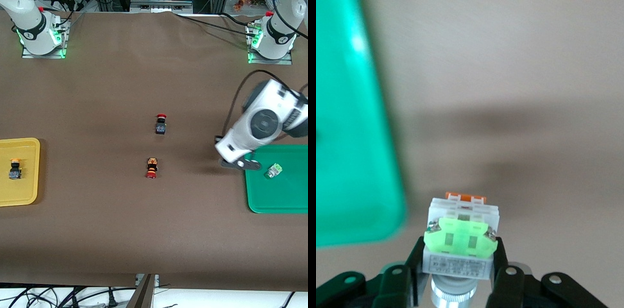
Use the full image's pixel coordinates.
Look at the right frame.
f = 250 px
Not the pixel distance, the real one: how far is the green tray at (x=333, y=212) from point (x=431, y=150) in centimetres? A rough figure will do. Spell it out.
Fourteen centimetres.

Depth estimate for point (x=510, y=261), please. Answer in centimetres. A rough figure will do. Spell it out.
Thirty centimetres.

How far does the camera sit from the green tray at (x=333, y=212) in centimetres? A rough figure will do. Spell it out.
Twenty-eight centimetres.

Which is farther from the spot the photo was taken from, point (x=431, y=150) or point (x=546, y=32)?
Point (x=431, y=150).

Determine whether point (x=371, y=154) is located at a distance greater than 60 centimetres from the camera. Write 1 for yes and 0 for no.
0

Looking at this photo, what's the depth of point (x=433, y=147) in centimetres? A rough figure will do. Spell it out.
Twenty-five centimetres.

